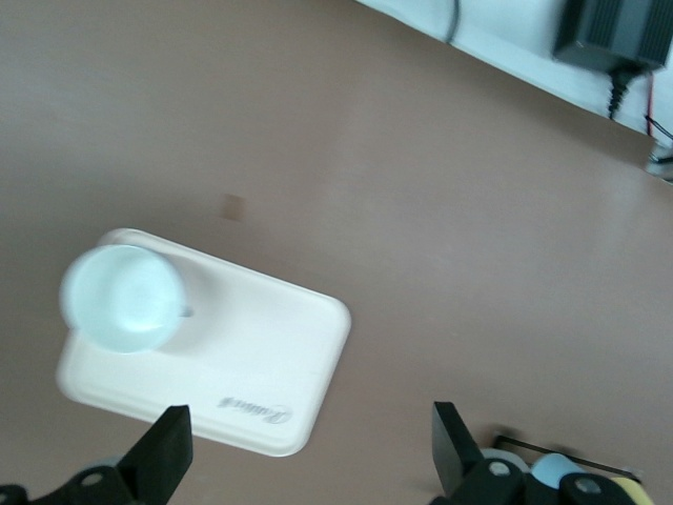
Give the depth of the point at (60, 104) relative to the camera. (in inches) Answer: I'd estimate 18.1 inches.
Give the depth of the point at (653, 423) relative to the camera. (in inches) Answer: I'd estimate 23.1 inches.
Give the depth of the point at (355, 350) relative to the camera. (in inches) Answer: I'd estimate 20.8 inches.
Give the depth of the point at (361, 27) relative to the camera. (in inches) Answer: I'd estimate 19.1 inches.
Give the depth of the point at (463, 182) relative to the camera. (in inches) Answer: I'd estimate 20.4 inches.
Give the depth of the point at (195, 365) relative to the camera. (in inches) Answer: I'd estimate 20.0 inches.
